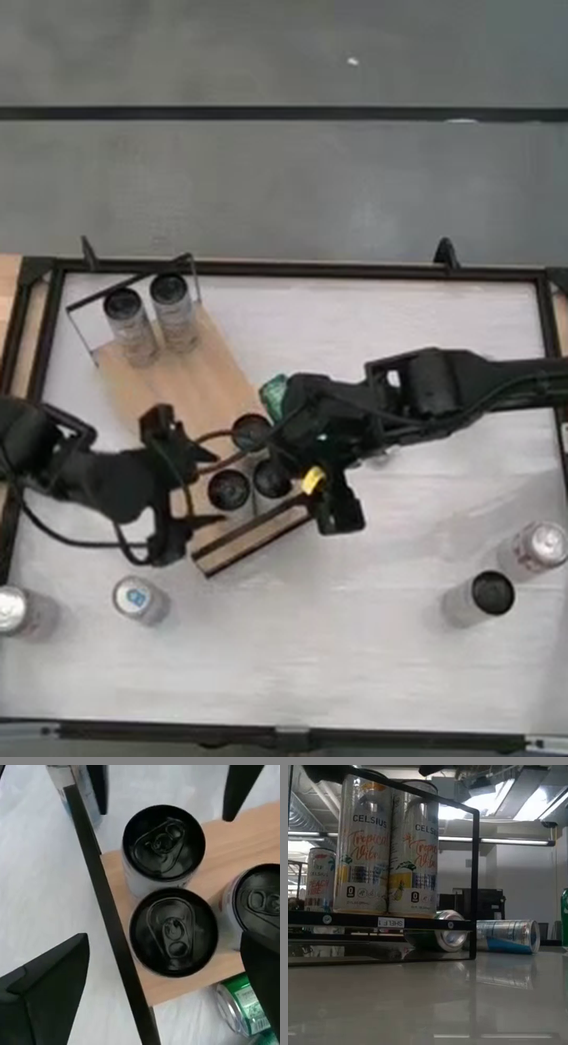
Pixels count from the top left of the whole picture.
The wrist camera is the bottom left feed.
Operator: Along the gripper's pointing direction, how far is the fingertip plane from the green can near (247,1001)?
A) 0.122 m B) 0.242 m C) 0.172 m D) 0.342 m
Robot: A)
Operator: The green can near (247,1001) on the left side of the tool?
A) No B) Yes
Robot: A)
